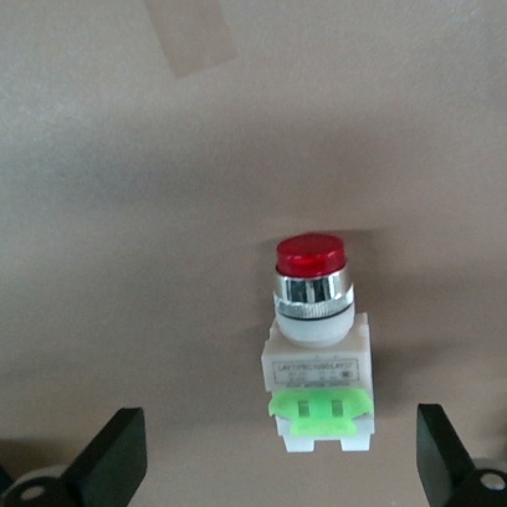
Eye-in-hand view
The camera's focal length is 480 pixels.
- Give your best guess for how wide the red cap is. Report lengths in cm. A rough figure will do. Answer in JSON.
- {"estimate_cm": 2}
